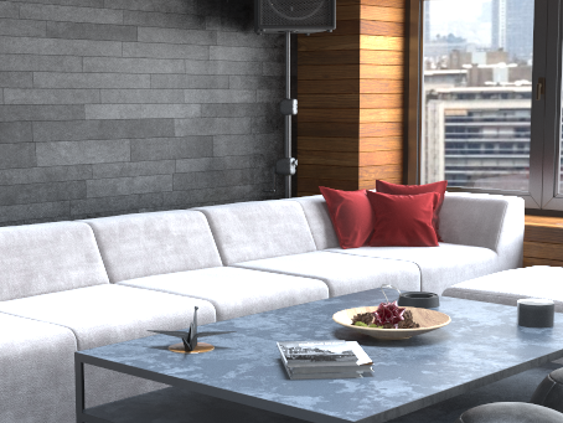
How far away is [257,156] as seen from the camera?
681 centimetres

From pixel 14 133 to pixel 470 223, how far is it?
95.9 inches

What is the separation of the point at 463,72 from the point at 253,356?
3812 millimetres

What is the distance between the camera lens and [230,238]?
5.29m

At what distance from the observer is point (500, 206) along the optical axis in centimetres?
586

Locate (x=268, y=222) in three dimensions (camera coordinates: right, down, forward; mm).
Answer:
(-66, 57, 5526)

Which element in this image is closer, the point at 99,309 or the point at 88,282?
the point at 99,309

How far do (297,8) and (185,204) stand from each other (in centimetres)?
129

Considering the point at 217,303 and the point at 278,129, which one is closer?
the point at 217,303

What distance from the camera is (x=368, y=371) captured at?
3.13m

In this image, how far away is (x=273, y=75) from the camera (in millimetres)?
6870

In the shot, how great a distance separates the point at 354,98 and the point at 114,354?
365cm

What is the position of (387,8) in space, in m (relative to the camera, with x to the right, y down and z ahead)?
(0.66, -1.26, 6.86)

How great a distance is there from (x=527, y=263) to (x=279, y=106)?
67.1 inches

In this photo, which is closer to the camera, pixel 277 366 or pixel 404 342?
pixel 277 366

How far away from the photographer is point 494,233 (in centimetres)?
582

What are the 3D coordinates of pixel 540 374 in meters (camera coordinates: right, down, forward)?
(0.93, 0.58, 3.94)

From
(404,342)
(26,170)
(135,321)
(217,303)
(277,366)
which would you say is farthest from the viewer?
(26,170)

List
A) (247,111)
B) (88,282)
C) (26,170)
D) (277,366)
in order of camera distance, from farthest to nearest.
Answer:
(247,111)
(26,170)
(88,282)
(277,366)

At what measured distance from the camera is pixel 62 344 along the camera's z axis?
3723 millimetres

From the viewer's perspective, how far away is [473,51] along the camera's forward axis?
671cm

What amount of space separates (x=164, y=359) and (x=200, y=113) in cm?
324

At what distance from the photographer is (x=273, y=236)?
5510 mm
